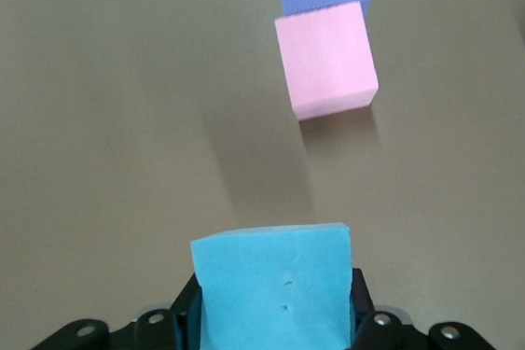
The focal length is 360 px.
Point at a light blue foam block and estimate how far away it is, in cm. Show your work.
Position in the image: (276, 283)
Edges: (203, 308), (348, 301)
Size in the image = √((348 - 203)² + (308 - 301)²) = 145 px
Actual size ≈ 5.5 cm
Depth = focal length · actual size / size in the image = 360 · 5.5 / 145 = 13.7 cm
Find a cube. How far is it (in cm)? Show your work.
Position in the image: (324, 43)
Edges: (285, 70), (370, 51)
Size in the image = √((370 - 285)² + (70 - 51)²) = 87 px
Actual size ≈ 5.8 cm
Depth = focal length · actual size / size in the image = 360 · 5.8 / 87 = 24.0 cm
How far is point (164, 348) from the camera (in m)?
0.095
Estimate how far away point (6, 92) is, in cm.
32.4
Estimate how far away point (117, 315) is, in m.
0.309
